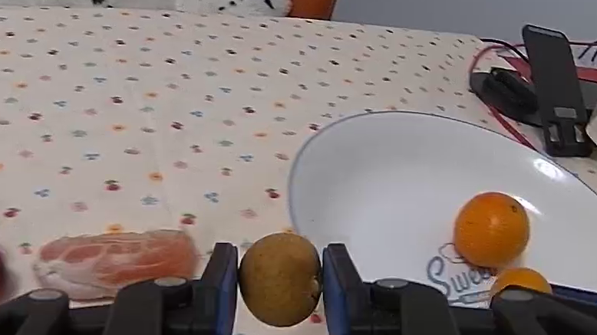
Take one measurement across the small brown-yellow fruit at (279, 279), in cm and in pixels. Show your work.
True size ~ 2.5 cm
Opposite edges: (279, 233), (279, 326)
Size in the image = 326 - 233 = 93 px
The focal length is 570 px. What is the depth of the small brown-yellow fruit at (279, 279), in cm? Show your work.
Depth = focal length * true size / size in the image = 570 * 2.5 / 93 = 15.3 cm
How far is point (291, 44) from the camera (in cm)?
49.3
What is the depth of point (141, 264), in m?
0.224
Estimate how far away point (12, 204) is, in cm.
25.7
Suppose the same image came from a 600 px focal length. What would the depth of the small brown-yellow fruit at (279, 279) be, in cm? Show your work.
Depth = focal length * true size / size in the image = 600 * 2.5 / 93 = 16.1 cm
